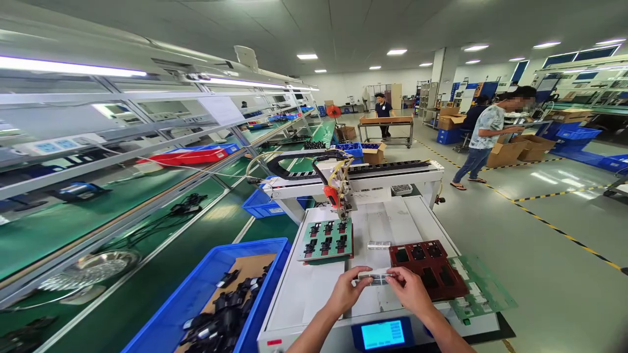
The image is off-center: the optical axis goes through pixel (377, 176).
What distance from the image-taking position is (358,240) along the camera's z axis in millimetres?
748

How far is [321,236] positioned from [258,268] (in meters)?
0.495

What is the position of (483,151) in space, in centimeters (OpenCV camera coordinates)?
(137.4, -43.3, 199.0)

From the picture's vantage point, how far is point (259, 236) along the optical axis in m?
1.054

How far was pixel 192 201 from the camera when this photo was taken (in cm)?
147.6

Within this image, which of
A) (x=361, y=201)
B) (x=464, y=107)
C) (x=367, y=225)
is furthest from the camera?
(x=464, y=107)

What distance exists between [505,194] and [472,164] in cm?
86.1

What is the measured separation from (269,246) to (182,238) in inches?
33.73

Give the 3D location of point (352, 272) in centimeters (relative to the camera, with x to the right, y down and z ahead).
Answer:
(-7.0, 35.6, 43.0)

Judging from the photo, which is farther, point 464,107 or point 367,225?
point 464,107

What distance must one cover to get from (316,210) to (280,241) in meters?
0.278

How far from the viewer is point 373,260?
61.7 centimetres

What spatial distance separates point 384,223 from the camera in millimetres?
794

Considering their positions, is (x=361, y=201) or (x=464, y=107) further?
(x=464, y=107)

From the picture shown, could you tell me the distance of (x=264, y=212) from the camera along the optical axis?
113.8cm

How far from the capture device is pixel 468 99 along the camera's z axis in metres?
3.748

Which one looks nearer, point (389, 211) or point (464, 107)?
point (389, 211)

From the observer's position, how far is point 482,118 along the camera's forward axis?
5.060 feet

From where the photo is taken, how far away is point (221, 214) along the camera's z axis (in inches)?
50.11

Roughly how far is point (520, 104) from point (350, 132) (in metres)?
3.818

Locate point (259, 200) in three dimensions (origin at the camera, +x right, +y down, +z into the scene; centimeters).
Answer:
(-91.1, 24.0, 118.5)

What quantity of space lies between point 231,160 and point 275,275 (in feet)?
3.322

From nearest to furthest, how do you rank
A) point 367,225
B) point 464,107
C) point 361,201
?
point 367,225 → point 361,201 → point 464,107
